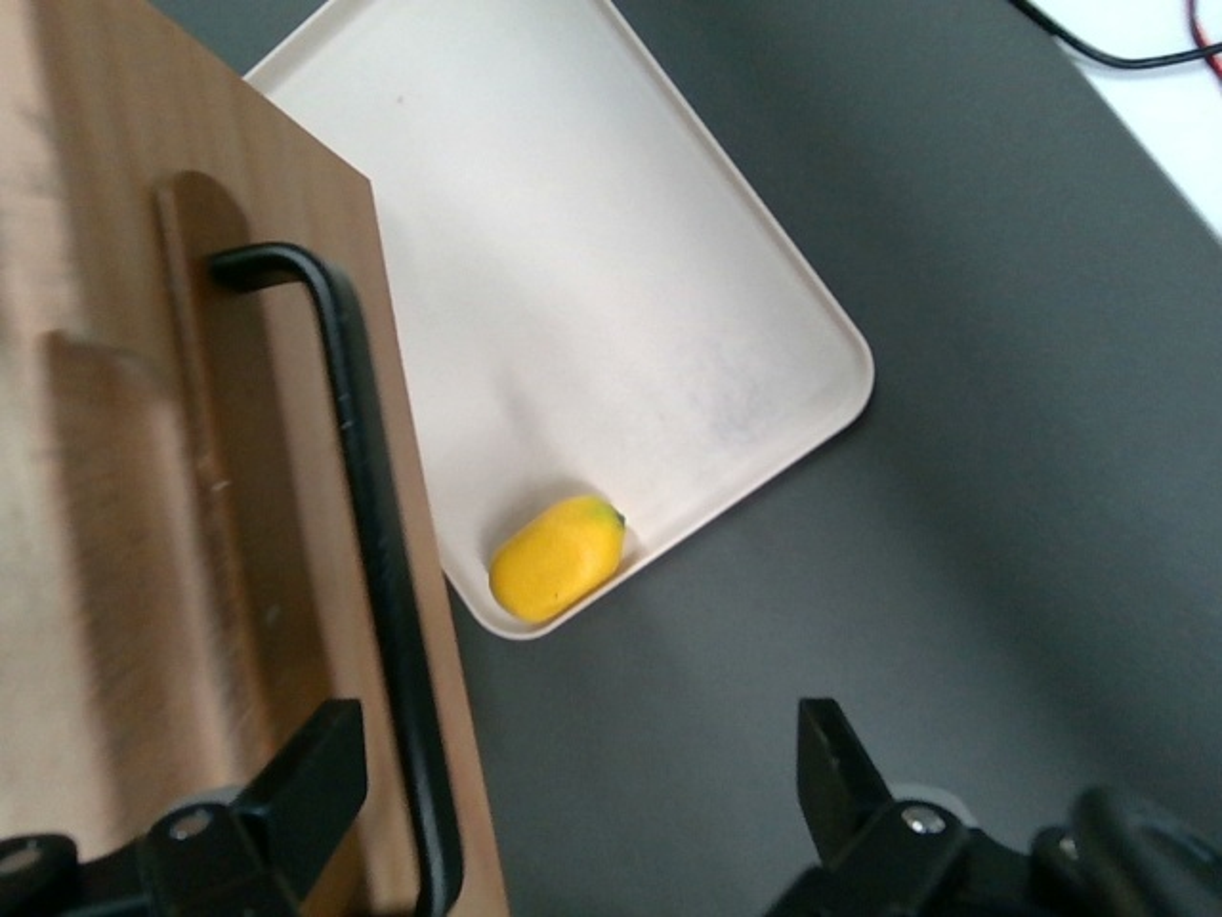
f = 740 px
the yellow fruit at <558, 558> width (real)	0.046 metres
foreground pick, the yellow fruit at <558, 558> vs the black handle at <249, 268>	the black handle
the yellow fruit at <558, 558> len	0.077 metres
